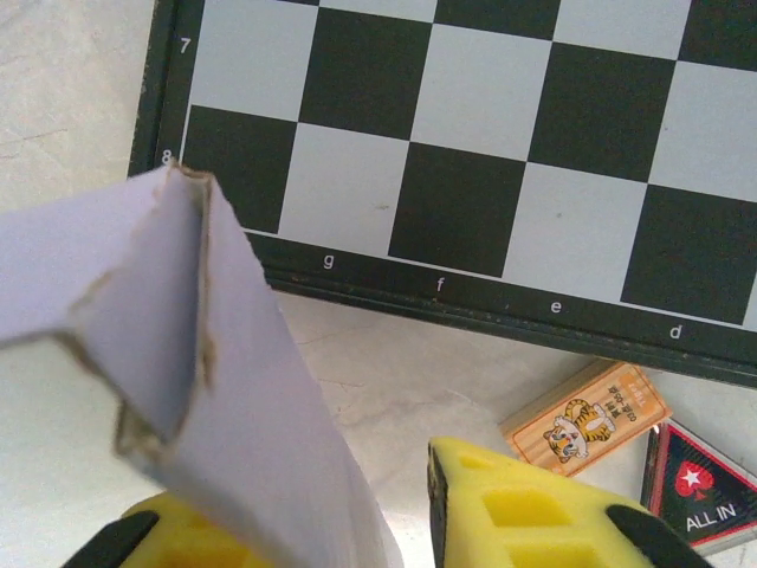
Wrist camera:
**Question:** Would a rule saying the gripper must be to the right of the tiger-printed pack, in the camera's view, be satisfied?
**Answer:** no

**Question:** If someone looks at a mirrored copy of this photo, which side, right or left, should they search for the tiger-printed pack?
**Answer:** left

